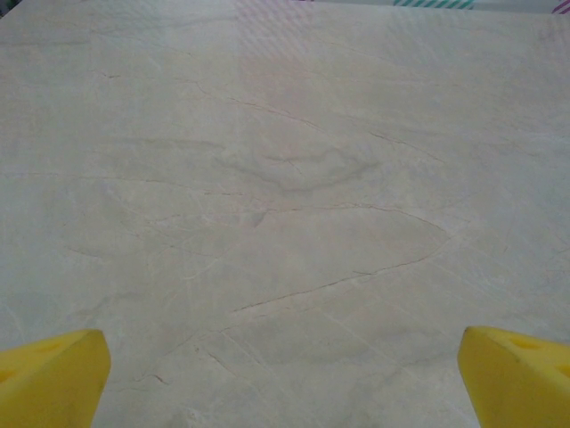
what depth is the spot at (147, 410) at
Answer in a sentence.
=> From the lens, the spot at (147, 410) is about 13.3 centimeters away.
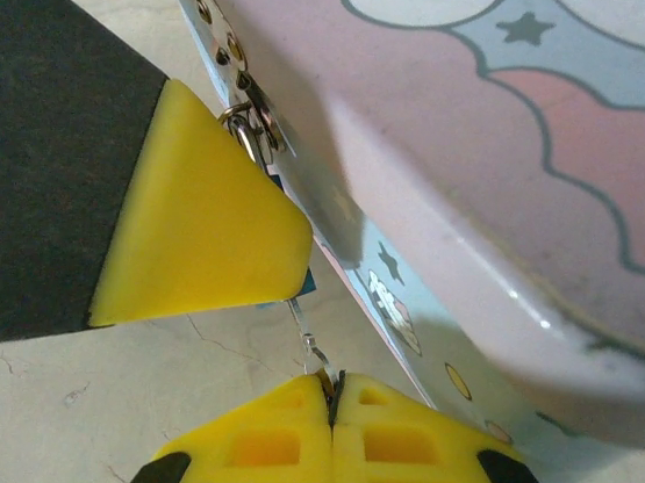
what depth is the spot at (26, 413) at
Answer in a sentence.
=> From the lens, the spot at (26, 413) is about 17.2 centimeters away.
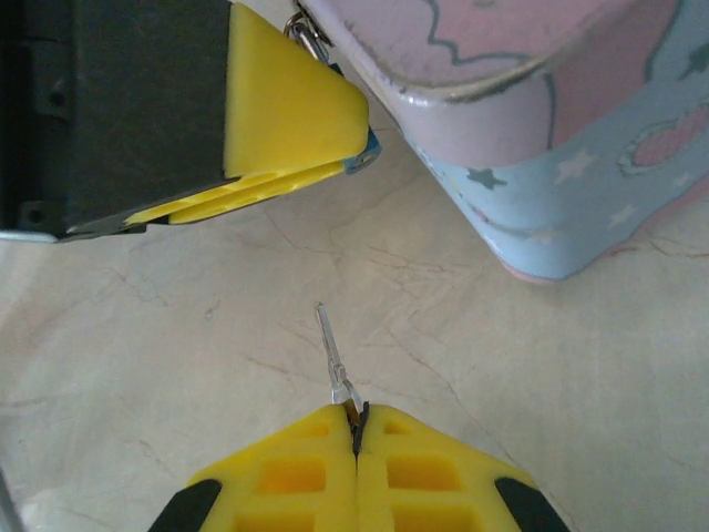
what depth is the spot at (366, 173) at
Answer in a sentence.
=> From the lens, the spot at (366, 173) is about 17.0 centimeters away.
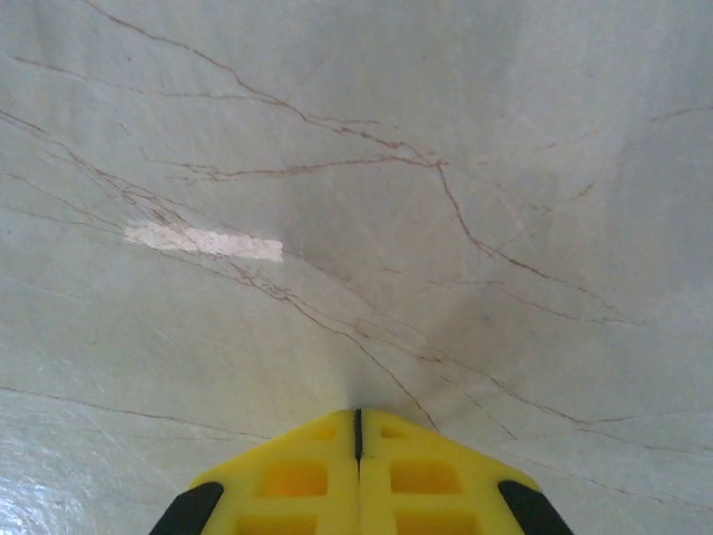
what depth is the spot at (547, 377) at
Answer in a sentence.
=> From the lens, the spot at (547, 377) is about 8.6 centimeters away.
